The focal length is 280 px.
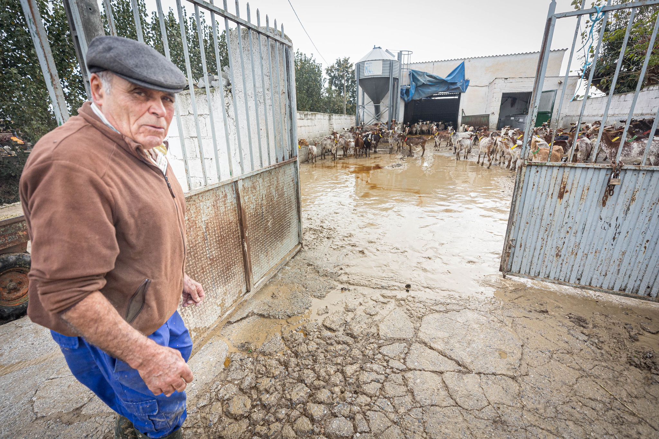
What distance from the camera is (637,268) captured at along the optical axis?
3.01 metres

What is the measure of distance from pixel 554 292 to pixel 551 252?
0.50 meters

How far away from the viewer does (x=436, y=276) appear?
149 inches

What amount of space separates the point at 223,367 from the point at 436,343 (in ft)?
6.48

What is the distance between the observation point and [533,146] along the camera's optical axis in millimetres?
3182

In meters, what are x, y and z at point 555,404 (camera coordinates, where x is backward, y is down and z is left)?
(-2.07, 1.38, -1.68)

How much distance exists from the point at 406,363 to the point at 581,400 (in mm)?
1273

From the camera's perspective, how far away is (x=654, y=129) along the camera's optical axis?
2.61 metres

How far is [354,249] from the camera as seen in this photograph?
181 inches

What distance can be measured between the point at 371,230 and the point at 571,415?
12.2ft

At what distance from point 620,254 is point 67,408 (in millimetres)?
5362

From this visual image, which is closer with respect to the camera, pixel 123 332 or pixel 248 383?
pixel 123 332

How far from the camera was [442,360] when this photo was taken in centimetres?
248

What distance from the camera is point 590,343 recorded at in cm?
261

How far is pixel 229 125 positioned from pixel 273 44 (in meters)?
2.08

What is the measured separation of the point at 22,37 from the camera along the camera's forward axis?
5891 mm

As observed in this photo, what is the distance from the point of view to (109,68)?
1024mm

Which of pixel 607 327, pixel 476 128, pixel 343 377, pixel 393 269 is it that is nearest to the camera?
pixel 343 377

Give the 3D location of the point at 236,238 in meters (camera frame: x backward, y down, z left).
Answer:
(-3.01, 0.21, 1.01)

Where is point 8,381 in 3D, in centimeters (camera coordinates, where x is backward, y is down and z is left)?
(-236, 138, 273)

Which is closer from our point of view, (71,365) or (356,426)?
(71,365)

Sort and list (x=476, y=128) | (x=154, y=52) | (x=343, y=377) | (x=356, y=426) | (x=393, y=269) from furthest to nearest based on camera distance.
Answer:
1. (x=476, y=128)
2. (x=393, y=269)
3. (x=343, y=377)
4. (x=356, y=426)
5. (x=154, y=52)

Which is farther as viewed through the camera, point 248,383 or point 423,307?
point 423,307
